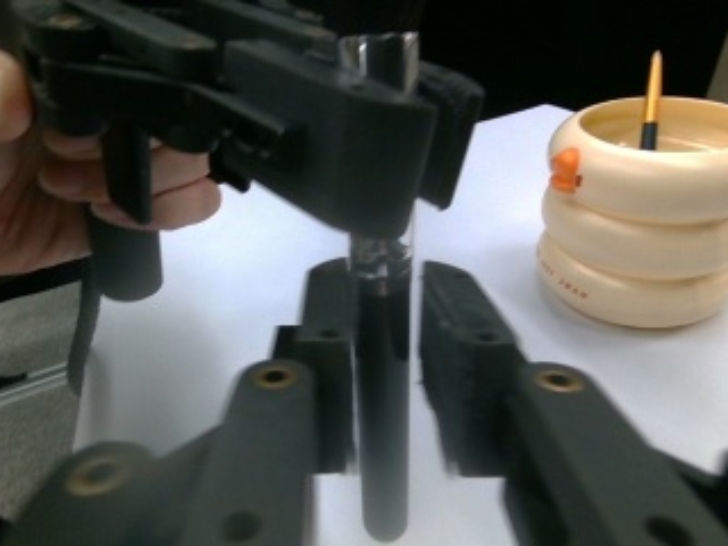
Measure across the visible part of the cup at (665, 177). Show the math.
Real size ≈ 12.6 cm
Opposite edges: (648, 326), (675, 98)
Size in pixels = √((675 - 648)² + (326 - 98)²) = 230 px
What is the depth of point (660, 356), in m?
0.25
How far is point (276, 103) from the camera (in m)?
0.08
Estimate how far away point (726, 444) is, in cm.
20.6
